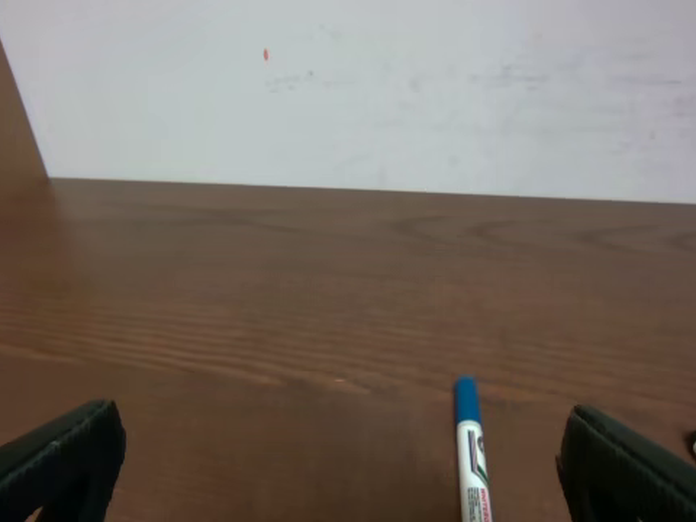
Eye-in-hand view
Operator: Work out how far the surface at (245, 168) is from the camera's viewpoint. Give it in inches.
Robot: 25.5 inches.
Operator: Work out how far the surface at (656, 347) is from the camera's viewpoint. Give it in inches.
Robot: 14.0 inches.
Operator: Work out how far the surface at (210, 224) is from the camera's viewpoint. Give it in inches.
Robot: 21.9 inches.
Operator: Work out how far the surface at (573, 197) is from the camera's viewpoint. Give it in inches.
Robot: 23.2 inches.
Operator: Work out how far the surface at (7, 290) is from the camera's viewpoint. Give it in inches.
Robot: 17.4 inches.
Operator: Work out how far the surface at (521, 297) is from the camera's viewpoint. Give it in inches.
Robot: 16.3 inches.
